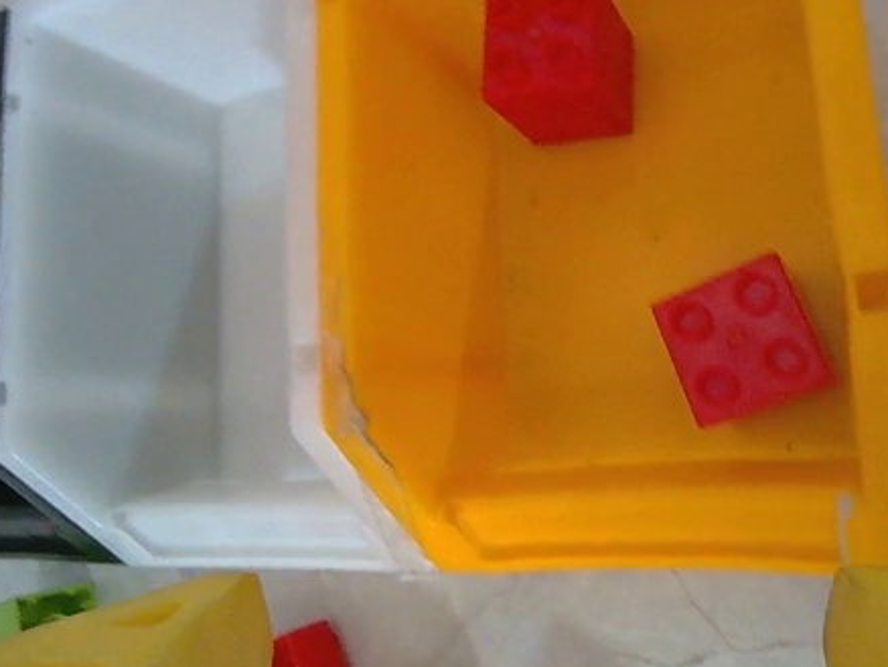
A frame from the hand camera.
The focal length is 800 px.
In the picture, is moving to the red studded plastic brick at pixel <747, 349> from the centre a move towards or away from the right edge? towards
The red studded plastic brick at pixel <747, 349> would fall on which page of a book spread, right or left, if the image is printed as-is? right
